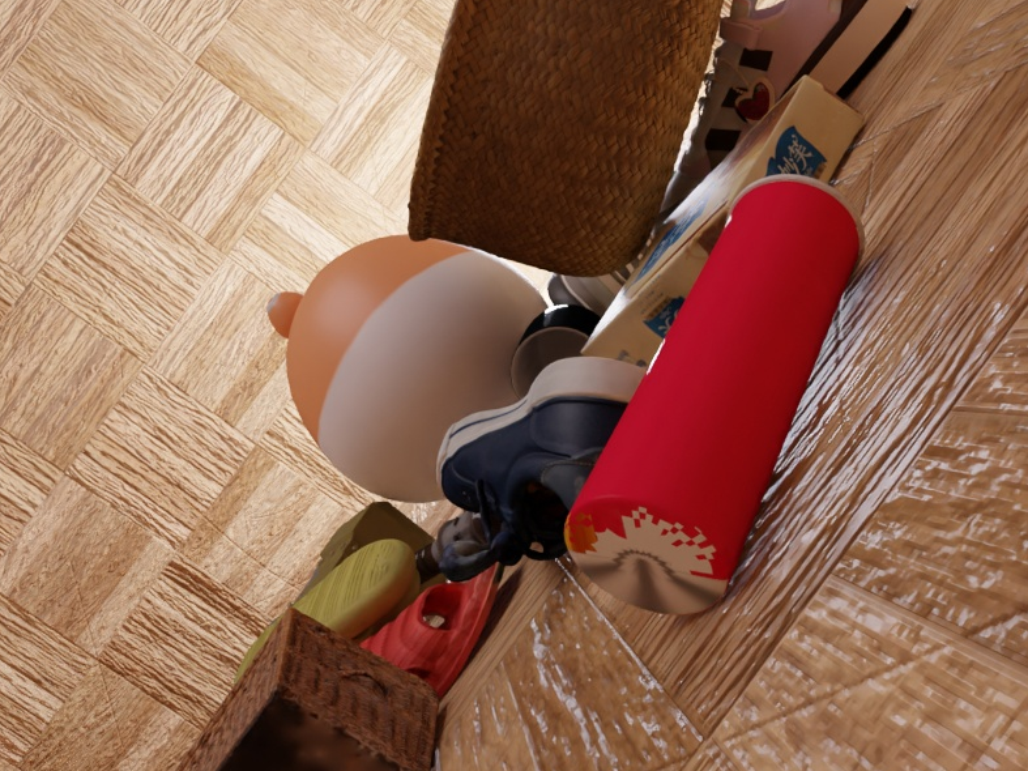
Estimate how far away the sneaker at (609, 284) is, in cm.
120.5
